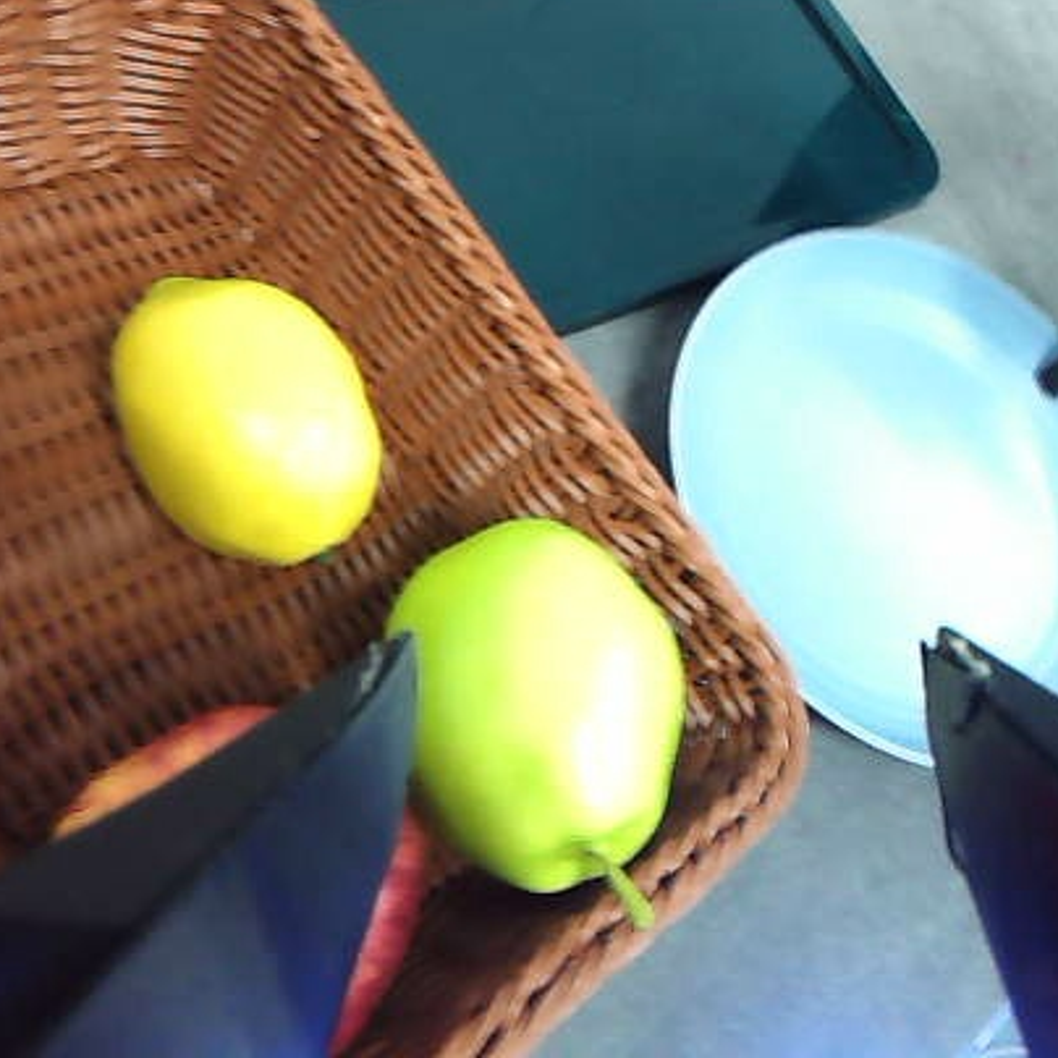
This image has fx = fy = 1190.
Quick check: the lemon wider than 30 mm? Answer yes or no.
Yes.
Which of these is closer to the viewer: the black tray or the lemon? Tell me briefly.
Should be the lemon.
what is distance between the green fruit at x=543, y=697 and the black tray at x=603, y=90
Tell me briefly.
Just about 286 mm.
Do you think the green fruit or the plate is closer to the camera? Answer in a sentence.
The green fruit is the nearer one.
